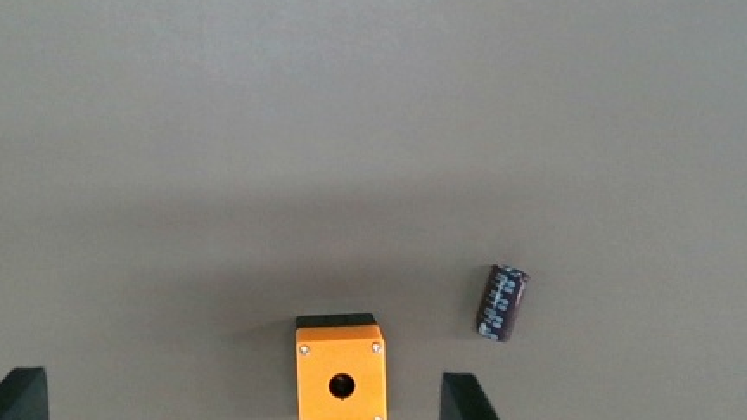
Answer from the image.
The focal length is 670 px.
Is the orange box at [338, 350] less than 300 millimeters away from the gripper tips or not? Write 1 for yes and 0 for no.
0
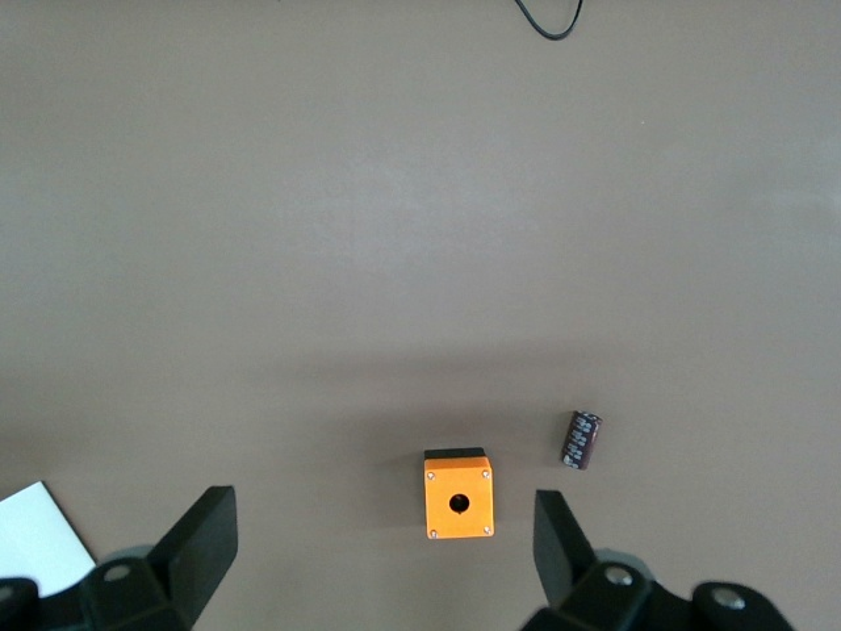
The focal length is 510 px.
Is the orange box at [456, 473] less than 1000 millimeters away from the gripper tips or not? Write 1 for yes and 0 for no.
1
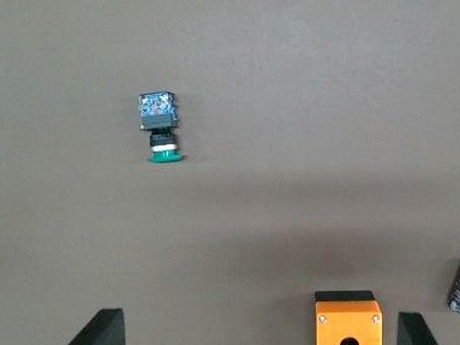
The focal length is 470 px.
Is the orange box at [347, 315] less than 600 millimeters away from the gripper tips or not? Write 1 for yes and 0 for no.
1
